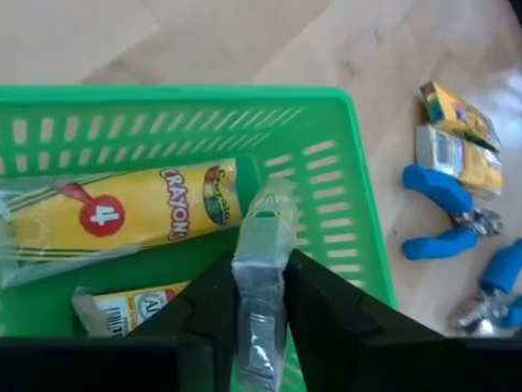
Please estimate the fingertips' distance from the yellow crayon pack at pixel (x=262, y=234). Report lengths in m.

The fingertips are 0.02 meters from the yellow crayon pack at pixel (x=262, y=234).

